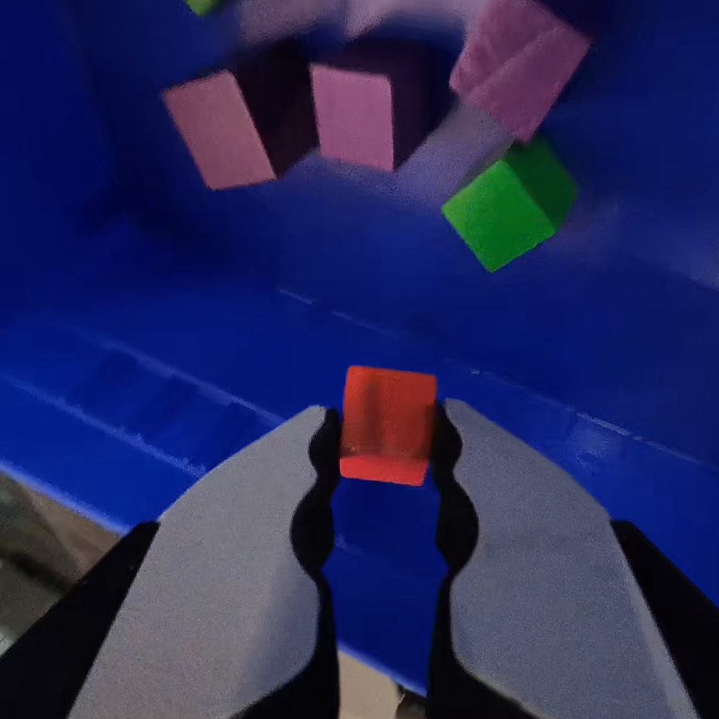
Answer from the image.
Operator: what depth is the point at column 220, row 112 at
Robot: 161 millimeters
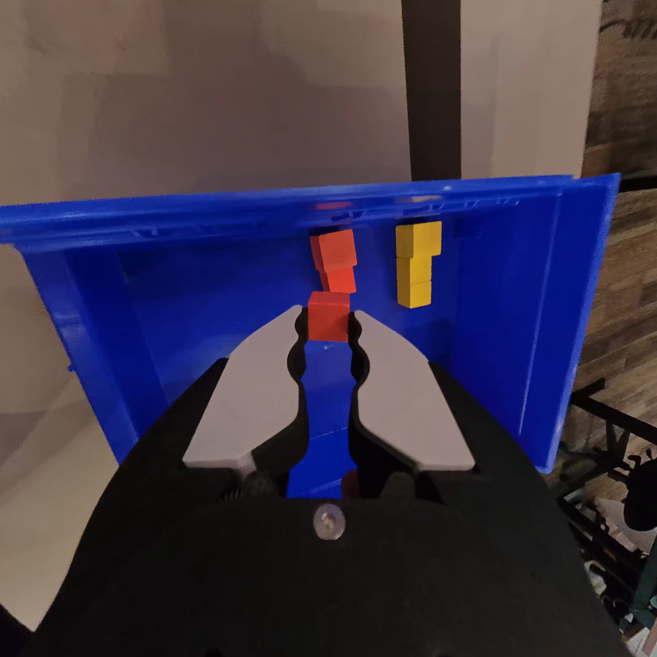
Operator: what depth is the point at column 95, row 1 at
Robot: 139 millimeters
